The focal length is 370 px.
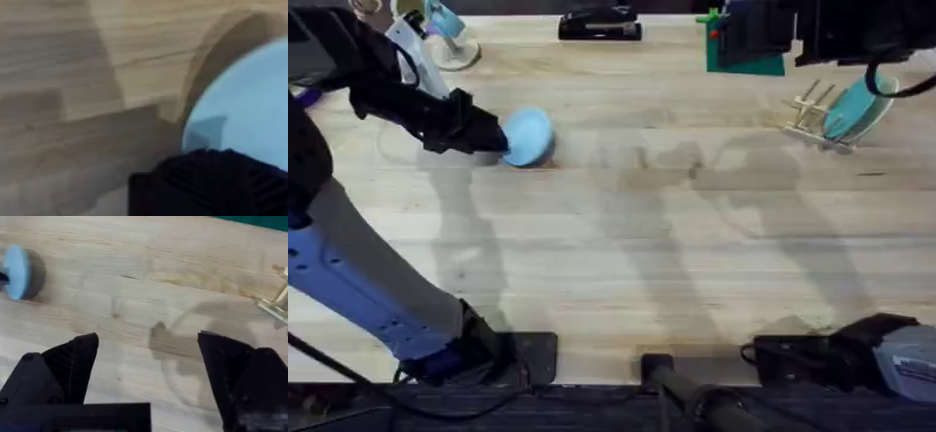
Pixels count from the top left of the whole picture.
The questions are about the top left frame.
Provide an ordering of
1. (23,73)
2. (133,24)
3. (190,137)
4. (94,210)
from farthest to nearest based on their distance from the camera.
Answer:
(190,137) → (94,210) → (133,24) → (23,73)

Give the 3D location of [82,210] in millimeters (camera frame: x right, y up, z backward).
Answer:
(-30, -49, -175)

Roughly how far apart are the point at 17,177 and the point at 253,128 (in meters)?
0.130

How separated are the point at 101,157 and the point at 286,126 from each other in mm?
109

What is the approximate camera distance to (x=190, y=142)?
0.203m

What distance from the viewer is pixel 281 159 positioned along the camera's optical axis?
221 mm

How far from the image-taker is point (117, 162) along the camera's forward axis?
0.178 metres

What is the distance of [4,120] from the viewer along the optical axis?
5.32 inches

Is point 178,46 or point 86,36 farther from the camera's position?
point 178,46

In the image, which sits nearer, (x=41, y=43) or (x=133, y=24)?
(x=41, y=43)

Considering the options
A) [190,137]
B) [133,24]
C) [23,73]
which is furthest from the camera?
[190,137]

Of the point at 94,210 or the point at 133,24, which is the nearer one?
the point at 133,24

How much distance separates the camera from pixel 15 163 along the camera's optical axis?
0.144 m

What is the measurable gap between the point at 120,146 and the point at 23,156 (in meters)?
0.048

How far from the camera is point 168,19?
16.7 cm

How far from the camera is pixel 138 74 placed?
16.7 centimetres

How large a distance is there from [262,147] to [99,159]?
0.327 feet

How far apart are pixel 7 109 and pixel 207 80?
10.3 cm

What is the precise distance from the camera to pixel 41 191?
0.156m

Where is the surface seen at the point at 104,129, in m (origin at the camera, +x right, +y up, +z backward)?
(-0.018, -0.010, -0.166)

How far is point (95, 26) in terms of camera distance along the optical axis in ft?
0.478

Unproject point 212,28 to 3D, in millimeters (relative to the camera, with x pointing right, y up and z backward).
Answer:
(33, 38, -186)

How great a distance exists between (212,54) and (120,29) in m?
0.059
